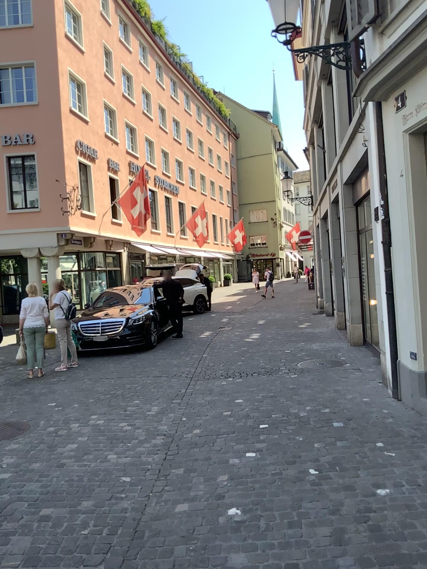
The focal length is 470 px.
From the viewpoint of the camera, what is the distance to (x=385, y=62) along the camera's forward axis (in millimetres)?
4449

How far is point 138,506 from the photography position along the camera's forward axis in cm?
324

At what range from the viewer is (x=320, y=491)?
10.5ft

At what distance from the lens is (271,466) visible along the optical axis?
12.1 feet

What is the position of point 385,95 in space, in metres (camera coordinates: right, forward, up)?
(1.74, 4.84, 1.92)

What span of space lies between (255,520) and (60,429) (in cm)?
273

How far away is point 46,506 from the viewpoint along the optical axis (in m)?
3.30

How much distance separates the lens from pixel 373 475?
3.37 meters

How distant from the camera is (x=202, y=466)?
3.80 metres

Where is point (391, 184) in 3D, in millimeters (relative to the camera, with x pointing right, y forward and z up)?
(1827, 4883, 1015)

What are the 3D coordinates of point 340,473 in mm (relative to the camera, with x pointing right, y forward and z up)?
(917, 3449, -1390)

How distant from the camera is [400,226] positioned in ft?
15.3

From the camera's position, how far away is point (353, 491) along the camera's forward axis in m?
3.17

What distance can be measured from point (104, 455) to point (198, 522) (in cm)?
148
